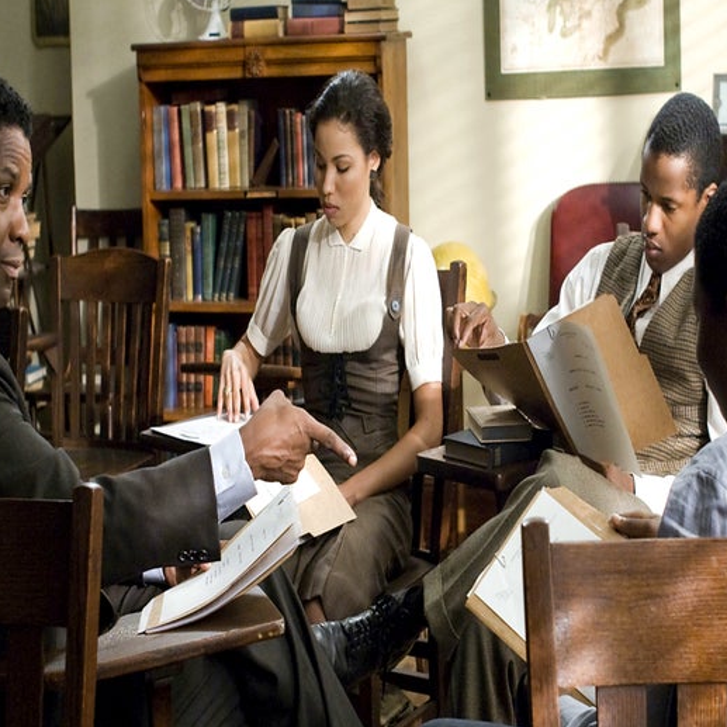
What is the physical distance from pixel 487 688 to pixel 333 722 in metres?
0.45

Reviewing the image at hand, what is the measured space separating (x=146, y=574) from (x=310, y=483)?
50 cm

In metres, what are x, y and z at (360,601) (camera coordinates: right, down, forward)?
(-0.01, 0.44, 2.59)

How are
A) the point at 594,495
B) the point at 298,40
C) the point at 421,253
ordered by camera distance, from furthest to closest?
the point at 298,40, the point at 421,253, the point at 594,495

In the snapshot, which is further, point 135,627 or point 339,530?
point 339,530

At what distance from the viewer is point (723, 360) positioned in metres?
1.46

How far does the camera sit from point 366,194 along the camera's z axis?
10.2 ft

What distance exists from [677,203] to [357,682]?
3.65 ft

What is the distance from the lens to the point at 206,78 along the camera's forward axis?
4723mm

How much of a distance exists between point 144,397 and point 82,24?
7.07ft

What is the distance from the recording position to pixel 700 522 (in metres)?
1.28

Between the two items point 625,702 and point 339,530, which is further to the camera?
point 339,530

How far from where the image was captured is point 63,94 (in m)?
5.97

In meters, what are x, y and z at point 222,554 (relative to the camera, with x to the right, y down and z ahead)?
(-0.19, 0.25, 1.86)

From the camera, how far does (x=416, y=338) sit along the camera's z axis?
117 inches

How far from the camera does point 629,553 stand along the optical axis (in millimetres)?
1151

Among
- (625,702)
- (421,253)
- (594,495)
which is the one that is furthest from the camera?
(421,253)

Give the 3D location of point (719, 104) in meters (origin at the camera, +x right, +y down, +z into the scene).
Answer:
(1.06, -0.77, 4.20)

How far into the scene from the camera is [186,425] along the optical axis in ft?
8.94

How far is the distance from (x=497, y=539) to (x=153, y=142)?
112 inches

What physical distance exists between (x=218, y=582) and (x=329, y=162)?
5.04ft

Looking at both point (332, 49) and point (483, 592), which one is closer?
point (483, 592)

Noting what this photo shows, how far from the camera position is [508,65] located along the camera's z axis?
186 inches
